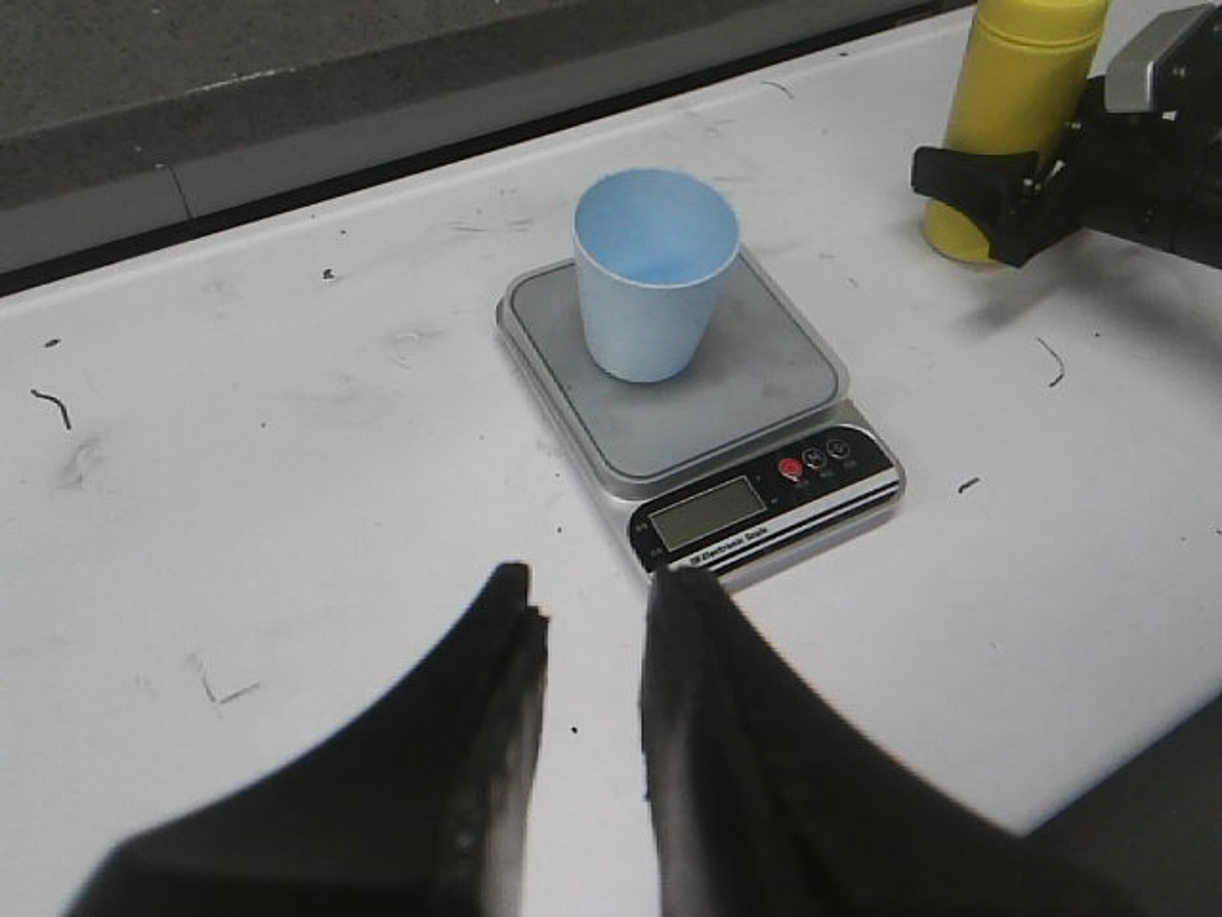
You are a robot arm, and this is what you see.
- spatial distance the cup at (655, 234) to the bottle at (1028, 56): 20.6 cm
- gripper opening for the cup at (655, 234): 6.5 cm
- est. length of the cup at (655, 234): 9.9 cm
